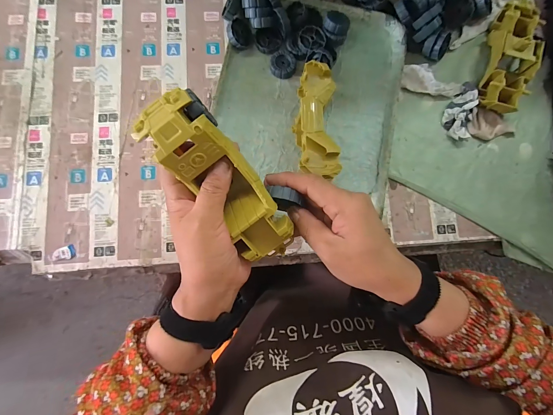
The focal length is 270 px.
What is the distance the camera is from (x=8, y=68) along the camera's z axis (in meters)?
0.407

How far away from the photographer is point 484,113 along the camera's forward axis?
387 millimetres

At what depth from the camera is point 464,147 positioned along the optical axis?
0.391 m

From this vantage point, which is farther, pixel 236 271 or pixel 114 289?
pixel 114 289

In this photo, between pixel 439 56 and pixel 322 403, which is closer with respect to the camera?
pixel 322 403

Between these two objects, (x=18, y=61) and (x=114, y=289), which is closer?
(x=18, y=61)

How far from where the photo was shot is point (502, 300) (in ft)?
0.834

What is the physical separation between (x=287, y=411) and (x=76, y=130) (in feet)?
1.450

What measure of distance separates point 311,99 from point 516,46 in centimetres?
30.6

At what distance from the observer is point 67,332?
112.3 cm

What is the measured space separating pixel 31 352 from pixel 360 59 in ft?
5.043

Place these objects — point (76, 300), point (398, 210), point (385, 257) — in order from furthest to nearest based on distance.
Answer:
point (76, 300), point (398, 210), point (385, 257)

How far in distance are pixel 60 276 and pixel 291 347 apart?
1.089 feet

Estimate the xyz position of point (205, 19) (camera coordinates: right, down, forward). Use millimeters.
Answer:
(-109, -292, 418)

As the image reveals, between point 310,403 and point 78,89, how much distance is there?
1.630 feet

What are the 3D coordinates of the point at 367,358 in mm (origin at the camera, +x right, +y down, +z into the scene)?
(93, 151, 273)

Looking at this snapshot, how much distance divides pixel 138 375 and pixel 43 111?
391mm

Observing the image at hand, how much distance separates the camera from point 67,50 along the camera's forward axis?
1.350 ft

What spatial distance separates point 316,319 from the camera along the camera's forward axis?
35.6cm

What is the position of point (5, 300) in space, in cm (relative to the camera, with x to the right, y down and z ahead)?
(-105.5, 36.1, 111.9)

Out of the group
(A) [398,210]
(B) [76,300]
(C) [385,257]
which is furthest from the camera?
(B) [76,300]

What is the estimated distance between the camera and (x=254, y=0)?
377 millimetres

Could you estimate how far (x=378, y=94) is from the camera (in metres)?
0.394
